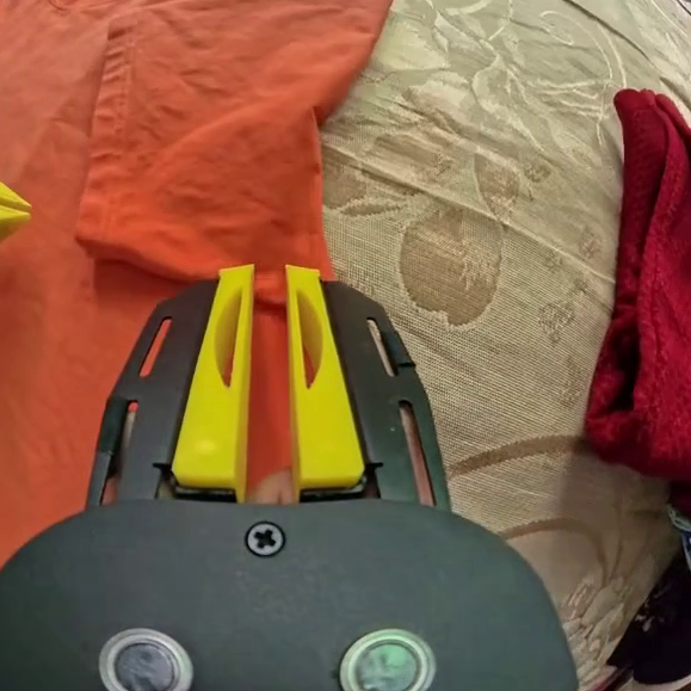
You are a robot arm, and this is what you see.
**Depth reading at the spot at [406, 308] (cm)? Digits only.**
20.6

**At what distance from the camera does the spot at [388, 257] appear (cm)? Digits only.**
20.6

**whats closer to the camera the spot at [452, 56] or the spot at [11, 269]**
spot at [11, 269]

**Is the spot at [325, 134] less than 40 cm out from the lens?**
Yes.

